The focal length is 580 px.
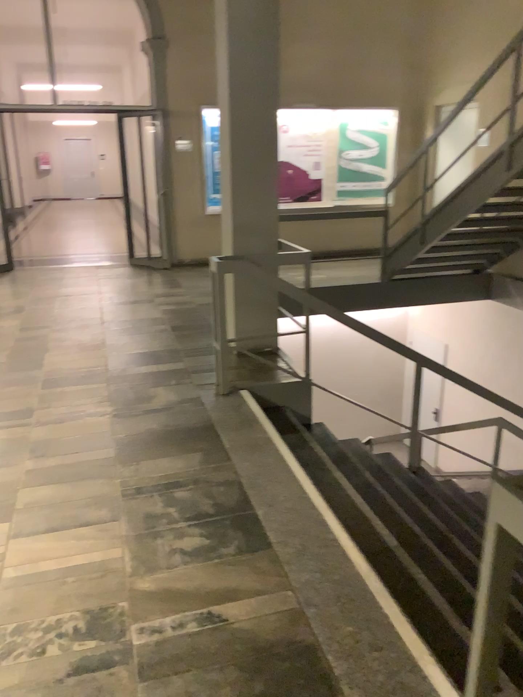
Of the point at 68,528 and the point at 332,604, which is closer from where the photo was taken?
the point at 332,604

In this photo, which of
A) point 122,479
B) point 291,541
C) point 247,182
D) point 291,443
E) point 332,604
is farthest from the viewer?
point 247,182

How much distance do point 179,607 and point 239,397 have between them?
1.87 metres

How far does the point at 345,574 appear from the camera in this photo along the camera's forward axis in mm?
2168

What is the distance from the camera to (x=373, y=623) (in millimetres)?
1935

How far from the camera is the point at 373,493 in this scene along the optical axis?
3.29 m

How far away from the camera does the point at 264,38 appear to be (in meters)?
3.99

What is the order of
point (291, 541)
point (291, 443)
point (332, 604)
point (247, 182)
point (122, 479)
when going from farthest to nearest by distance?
1. point (247, 182)
2. point (291, 443)
3. point (122, 479)
4. point (291, 541)
5. point (332, 604)

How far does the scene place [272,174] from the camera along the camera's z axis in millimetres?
4312

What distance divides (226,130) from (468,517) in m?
3.17

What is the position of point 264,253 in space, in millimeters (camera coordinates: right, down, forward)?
(30, -675, 4441)

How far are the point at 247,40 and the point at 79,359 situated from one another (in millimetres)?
2647

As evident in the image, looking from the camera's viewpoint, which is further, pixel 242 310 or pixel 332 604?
pixel 242 310

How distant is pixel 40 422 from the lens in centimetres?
344

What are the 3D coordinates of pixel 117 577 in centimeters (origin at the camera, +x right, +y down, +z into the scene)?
(-53, 88, 215)

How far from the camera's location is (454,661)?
1.90 meters

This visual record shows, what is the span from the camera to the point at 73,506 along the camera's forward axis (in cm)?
259

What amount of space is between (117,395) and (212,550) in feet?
5.83

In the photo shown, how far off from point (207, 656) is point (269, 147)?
3419 millimetres

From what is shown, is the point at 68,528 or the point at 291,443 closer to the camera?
the point at 68,528

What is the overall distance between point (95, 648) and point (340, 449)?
2.30 meters

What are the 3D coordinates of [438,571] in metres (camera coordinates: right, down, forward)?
(0.81, 1.06, 2.64)

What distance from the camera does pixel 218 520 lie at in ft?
8.17
